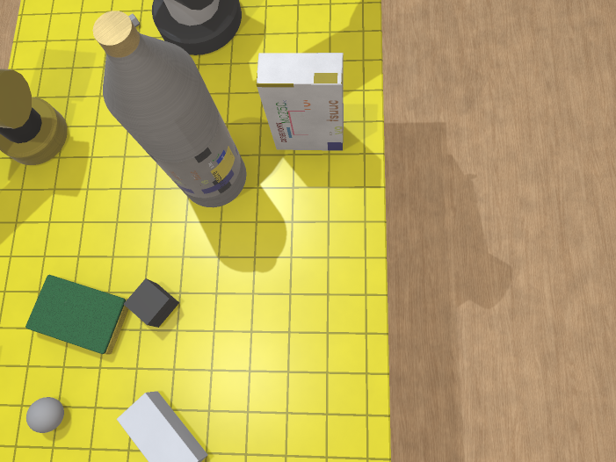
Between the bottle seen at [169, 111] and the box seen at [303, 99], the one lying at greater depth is the box.
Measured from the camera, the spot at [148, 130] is 456 millimetres away.
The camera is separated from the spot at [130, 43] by 391 millimetres.
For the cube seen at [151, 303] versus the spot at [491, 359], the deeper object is the spot at [491, 359].
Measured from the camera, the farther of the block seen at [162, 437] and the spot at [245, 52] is the spot at [245, 52].
